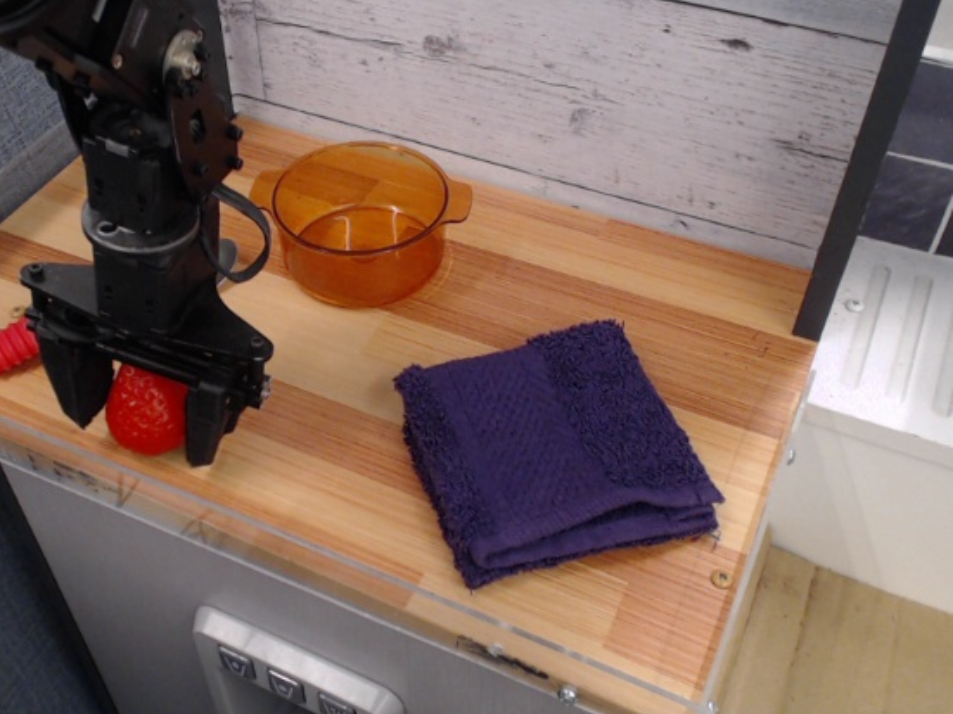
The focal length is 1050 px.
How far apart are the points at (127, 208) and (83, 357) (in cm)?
8.9
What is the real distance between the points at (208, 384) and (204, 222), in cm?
6.0
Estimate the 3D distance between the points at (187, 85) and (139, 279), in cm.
8.1
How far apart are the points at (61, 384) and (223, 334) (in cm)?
7.6
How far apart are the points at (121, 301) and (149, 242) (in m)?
0.04
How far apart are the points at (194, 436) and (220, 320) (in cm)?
4.8
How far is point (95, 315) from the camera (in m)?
0.39
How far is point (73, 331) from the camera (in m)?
0.41
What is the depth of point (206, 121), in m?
0.34
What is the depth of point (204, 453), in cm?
41.5
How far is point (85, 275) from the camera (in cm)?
40.5
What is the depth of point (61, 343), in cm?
40.2
